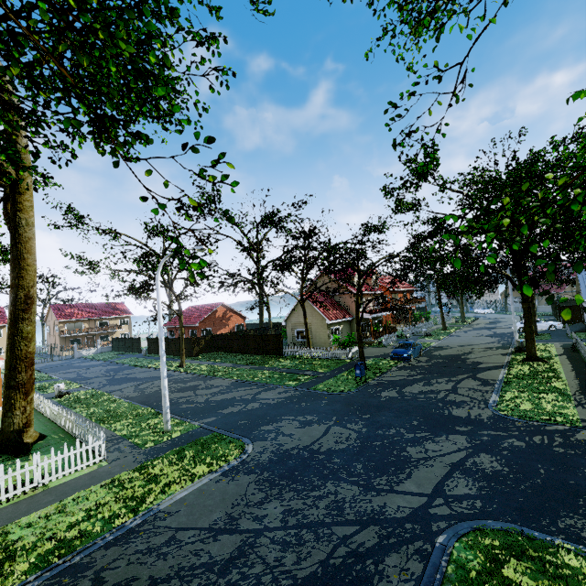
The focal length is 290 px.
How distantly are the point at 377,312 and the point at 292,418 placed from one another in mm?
24549

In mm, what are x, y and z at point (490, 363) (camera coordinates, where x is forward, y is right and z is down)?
(21500, 14479, 5207)

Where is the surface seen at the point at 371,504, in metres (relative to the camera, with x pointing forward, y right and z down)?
(7.79, 2.08, 5.63)

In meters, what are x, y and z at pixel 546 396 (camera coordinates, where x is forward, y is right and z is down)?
(14.10, 12.18, 4.96)

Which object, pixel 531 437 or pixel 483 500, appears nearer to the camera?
pixel 483 500

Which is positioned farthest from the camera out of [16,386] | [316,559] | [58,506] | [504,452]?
[16,386]

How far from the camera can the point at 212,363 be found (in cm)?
3095

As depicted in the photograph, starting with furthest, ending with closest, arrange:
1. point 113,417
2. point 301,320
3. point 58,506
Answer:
point 301,320 > point 113,417 > point 58,506

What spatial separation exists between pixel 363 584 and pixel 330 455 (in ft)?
16.0

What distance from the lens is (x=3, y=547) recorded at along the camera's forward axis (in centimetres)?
728

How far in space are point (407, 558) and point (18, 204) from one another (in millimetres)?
18827

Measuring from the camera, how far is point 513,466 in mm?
8922

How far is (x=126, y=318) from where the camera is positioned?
6506 centimetres

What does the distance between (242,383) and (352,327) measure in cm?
1774

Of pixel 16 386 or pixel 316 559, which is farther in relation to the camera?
pixel 16 386

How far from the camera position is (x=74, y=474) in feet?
34.6

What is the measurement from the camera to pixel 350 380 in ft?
65.2

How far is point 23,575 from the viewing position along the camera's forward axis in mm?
6461

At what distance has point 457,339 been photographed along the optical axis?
3409cm

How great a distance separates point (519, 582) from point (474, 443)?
5.56 meters

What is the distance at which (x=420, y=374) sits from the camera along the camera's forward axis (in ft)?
66.0

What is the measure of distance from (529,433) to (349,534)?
27.7 feet
